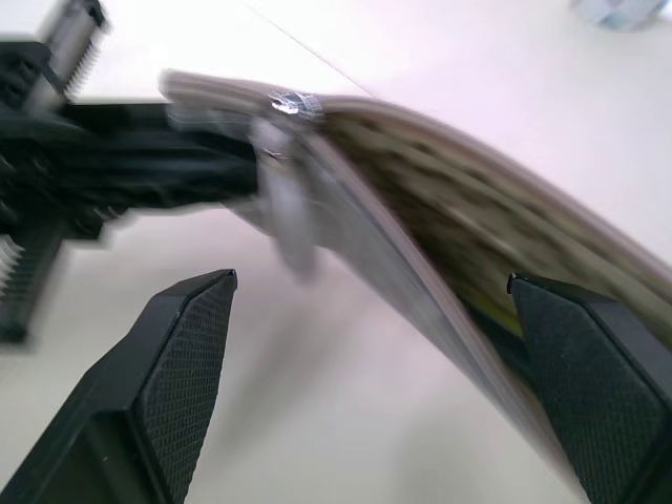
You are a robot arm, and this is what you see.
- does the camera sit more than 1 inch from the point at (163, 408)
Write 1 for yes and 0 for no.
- 1
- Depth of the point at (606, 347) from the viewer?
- 2.6 inches
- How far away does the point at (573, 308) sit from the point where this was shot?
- 3.0 inches
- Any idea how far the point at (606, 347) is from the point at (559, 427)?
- 0.9 inches
